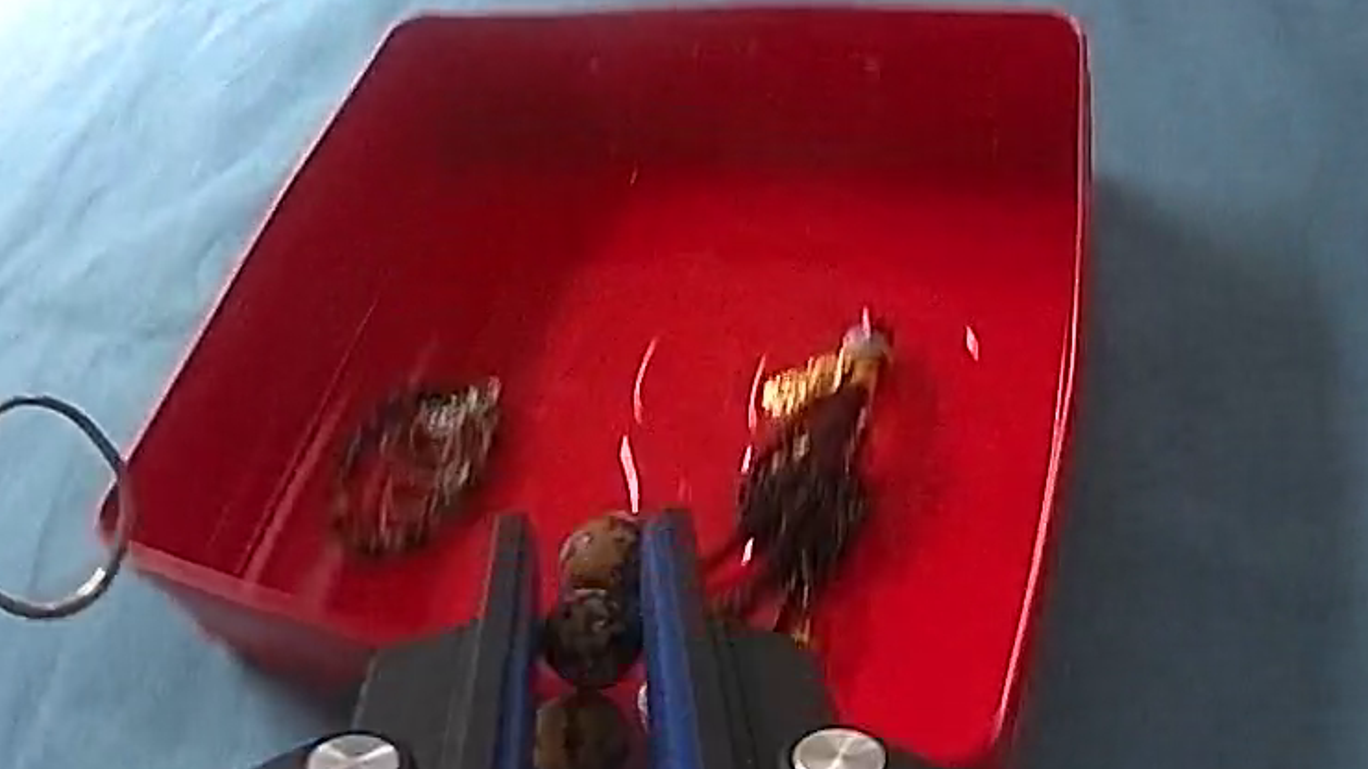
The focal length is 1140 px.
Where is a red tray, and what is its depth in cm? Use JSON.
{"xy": [623, 215], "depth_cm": 40.4}
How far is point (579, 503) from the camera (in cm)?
33.2
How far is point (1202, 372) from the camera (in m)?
0.295
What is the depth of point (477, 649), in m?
0.089
